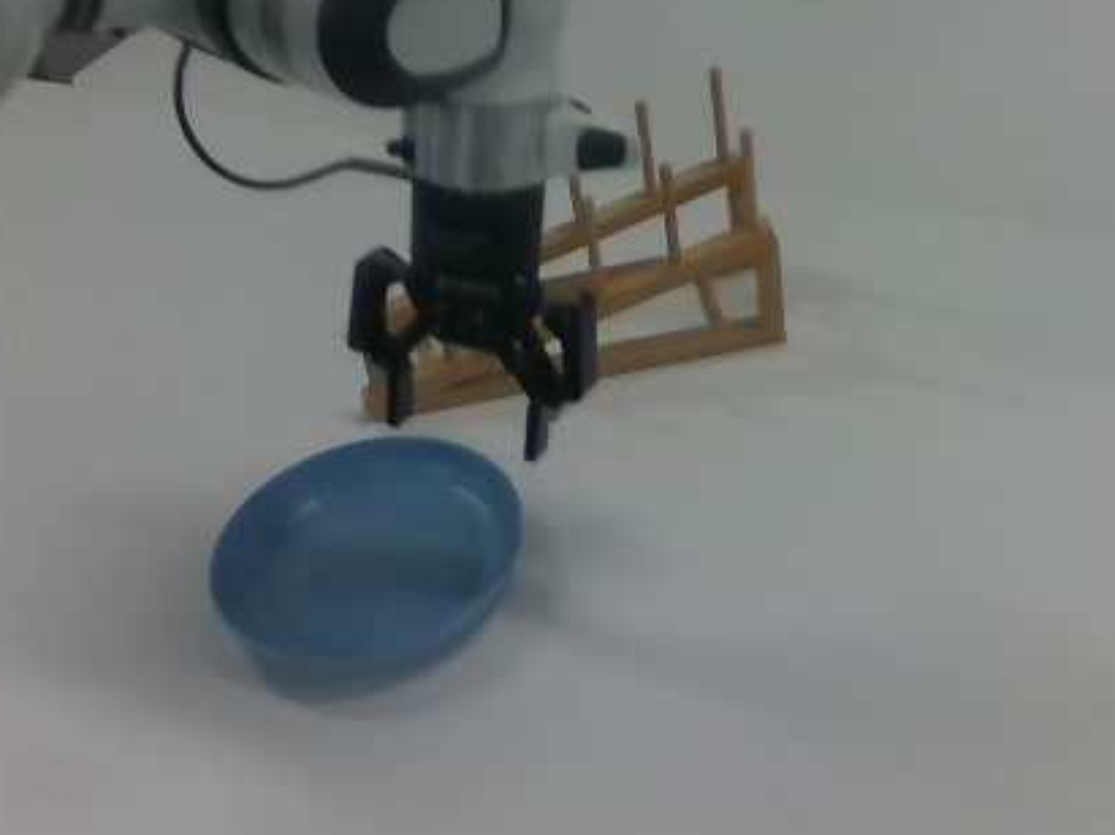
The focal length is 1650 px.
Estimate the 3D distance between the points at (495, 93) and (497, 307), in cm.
13.3
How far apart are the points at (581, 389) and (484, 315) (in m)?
0.069
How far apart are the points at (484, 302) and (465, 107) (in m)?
0.125
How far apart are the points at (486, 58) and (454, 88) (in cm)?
3.9
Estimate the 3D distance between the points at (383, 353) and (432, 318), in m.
0.048
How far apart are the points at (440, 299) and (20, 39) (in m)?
0.338
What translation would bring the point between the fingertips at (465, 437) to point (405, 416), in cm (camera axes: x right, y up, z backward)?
-3.7, 1.1, -1.6
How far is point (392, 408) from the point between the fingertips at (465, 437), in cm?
4.7
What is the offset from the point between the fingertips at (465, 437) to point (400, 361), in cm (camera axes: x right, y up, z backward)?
-3.8, 4.5, 0.3
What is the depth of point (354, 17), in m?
0.762
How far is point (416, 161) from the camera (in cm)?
87.9
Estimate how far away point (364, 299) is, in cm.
95.2
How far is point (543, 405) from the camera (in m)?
0.928
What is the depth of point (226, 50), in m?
0.843
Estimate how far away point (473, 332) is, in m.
0.932
